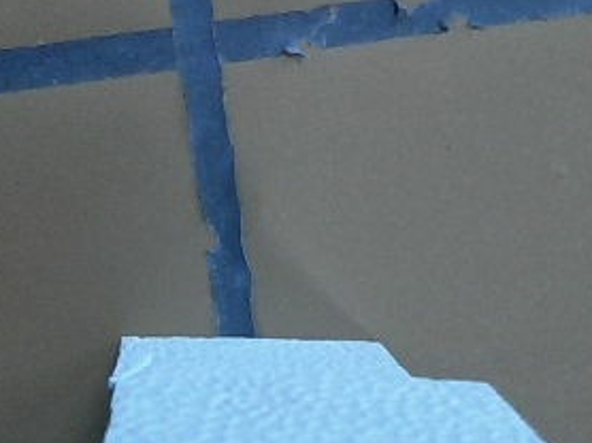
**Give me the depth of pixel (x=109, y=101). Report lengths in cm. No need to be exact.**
22cm.

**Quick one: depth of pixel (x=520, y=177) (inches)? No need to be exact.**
9in.

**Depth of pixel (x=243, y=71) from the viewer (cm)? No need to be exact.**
22cm.

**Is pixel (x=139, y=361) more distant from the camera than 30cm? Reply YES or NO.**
NO.

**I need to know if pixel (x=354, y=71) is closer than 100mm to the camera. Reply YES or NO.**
NO.

